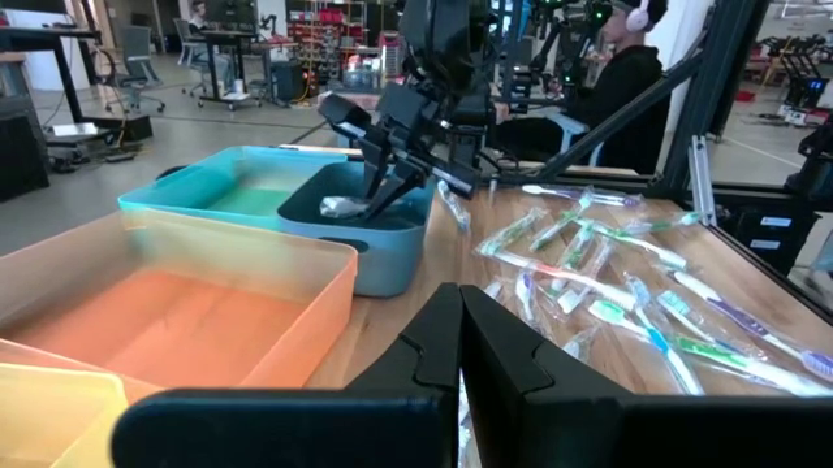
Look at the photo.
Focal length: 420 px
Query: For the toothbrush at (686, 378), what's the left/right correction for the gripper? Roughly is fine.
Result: 0.19m to the right
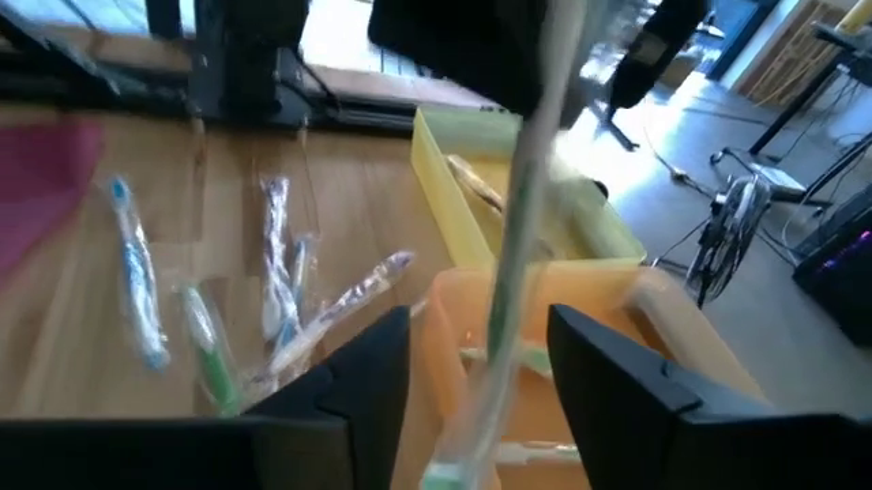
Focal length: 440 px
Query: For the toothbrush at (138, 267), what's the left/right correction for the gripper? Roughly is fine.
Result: 0.24m to the left
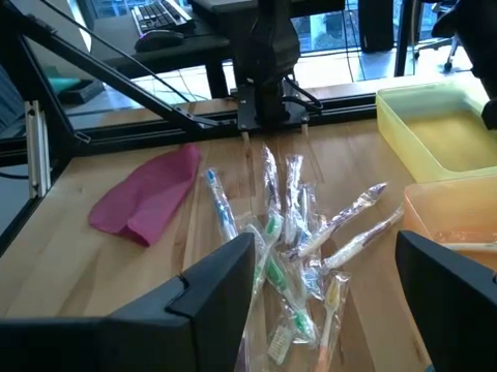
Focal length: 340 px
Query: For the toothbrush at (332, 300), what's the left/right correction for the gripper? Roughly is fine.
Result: 0.02m to the right
